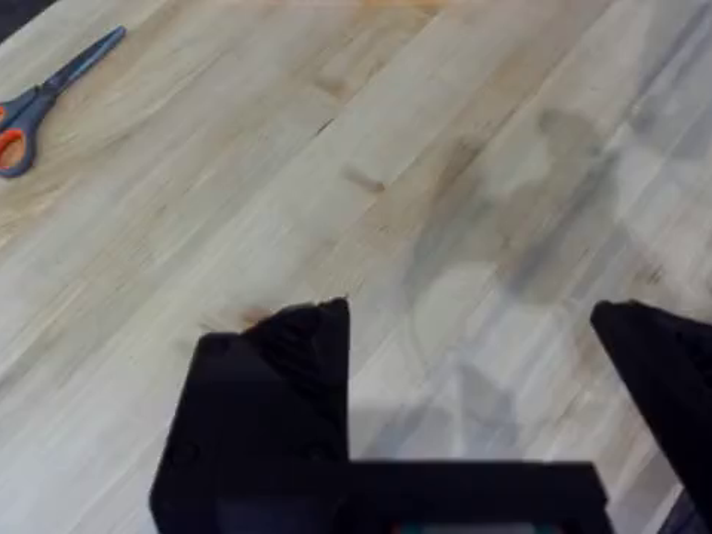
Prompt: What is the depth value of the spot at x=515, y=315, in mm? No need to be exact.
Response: Looks like 490 millimetres.

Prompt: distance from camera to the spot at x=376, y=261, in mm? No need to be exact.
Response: Roughly 500 millimetres.

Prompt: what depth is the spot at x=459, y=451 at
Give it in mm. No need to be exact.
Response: The depth is 452 millimetres.

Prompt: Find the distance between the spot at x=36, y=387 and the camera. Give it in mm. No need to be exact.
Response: Depth: 452 millimetres.

